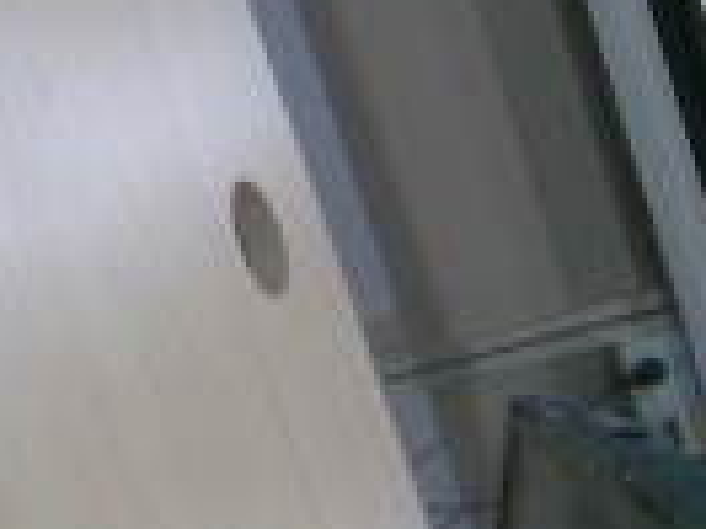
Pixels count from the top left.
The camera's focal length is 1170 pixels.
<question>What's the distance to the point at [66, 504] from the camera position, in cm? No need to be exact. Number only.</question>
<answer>30</answer>
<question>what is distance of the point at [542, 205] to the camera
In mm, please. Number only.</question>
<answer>1912</answer>
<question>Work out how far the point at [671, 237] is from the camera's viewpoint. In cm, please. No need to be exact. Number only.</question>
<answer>163</answer>
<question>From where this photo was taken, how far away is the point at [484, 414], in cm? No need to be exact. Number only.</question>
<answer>198</answer>
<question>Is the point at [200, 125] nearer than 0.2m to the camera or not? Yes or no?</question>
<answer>No</answer>
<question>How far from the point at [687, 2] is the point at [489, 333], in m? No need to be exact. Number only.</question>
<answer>0.59</answer>
